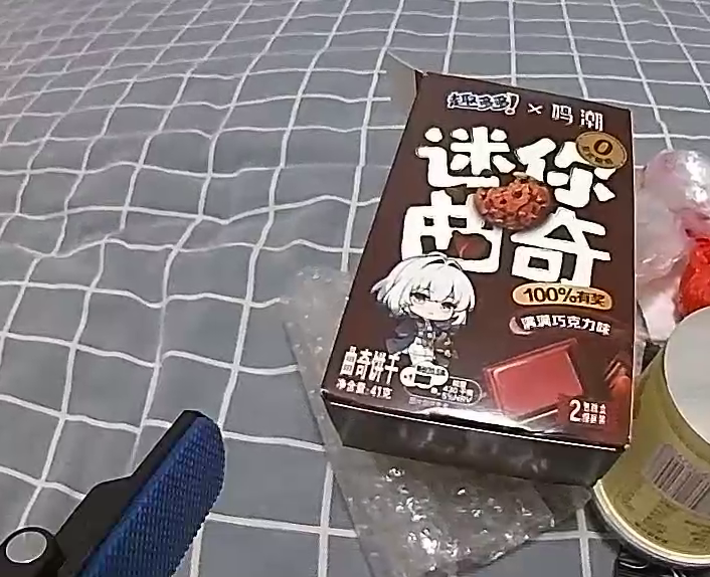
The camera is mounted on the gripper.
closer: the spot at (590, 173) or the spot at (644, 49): The spot at (590, 173).
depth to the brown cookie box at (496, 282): 19.2 cm.
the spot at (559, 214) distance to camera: 20.5 cm.
